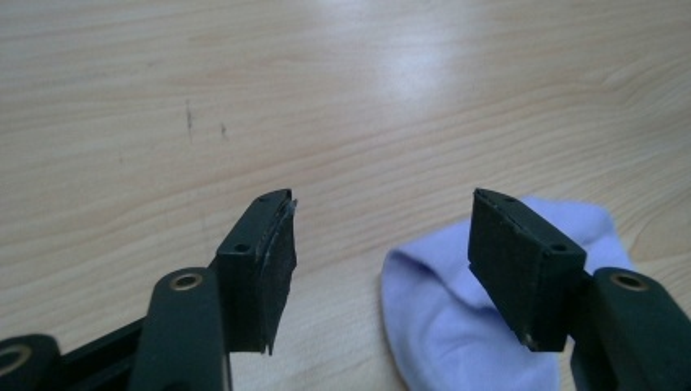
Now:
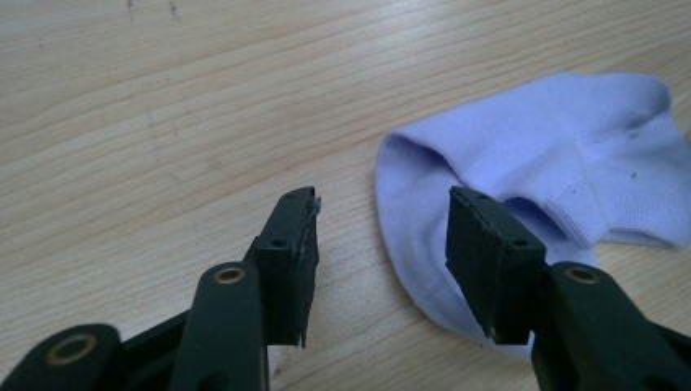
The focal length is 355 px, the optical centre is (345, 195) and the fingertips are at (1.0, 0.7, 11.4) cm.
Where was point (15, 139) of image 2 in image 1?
[99, 237]
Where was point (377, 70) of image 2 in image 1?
[384, 188]
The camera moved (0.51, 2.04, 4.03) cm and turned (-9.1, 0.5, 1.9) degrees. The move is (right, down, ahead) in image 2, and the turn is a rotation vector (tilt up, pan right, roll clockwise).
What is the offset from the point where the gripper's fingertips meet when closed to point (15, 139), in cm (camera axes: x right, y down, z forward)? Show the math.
In image 1: (99, 237)
Lens distortion: small
Without the rotation = (99, 237) rotated by (9.1, -0.5, -1.9) degrees = (97, 189)
Disparity in x = 97 - 15 = 82 px
Pixels from centre = 97 - 345 = -248 px
Depth = (focal length * move right - pixels from centre * move ahead) / disparity = (355 * 0.51 - (-248) * 4.03) / 82 = (181.05 - (-999.44)) / 82 = 1180.49 / 82 = 14.4 cm
Right of the camera = (x - centre x) * depth / focal length = (15 - 345) * 14.4 / 355 = -13.4 cm
Down from the camera = (y - centre y) * depth / focal length = (139 - 195) * 14.4 / 355 = -2.3 cm
From the fingertips = (right, down, depth) - fingertips = (-13.4, -2.3, 14.4) - (1.0, 0.7, 11.4) = (-14.4, -3.0, 3.0) cm
If I closed now, would that point be between the fingertips? no
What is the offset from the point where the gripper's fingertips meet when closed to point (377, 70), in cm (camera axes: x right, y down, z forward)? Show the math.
In image 1: (384, 188)
Lens distortion: small
Without the rotation = (384, 188) rotated by (9.1, -0.5, -1.9) degrees = (380, 130)
Disparity in y = 130 - 70 = 60 px
Pixels from centre = 130 - 195 = -65 px
Depth = (focal length * move down - pixels from centre * move ahead) / disparity = (355 * 2.04 - (-65) * 4.03) / 60 = (724.2 - (-261.95)) / 60 = 986.15 / 60 = 16.4 cm
Right of the camera = (x - centre x) * depth / focal length = (377 - 345) * 16.4 / 355 = 1.5 cm
Down from the camera = (y - centre y) * depth / focal length = (70 - 195) * 16.4 / 355 = -5.8 cm
From the fingertips = (right, down, depth) - fingertips = (1.5, -5.8, 16.4) - (1.0, 0.7, 11.4) = (0.5, -6.5, 5.0) cm
If I closed now, would that point be between the fingertips? no
